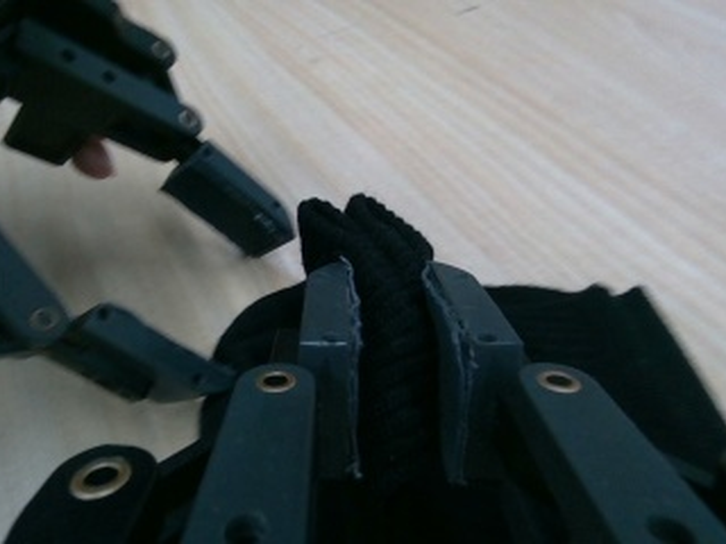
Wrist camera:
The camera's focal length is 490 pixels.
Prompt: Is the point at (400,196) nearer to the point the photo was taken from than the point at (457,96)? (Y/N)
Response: Y

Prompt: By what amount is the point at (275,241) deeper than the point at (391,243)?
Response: 2.1 in

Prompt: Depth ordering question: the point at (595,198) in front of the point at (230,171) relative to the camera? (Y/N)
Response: N

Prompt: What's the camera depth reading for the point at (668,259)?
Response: 6.7 in

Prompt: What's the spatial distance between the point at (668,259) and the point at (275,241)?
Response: 5.2 in

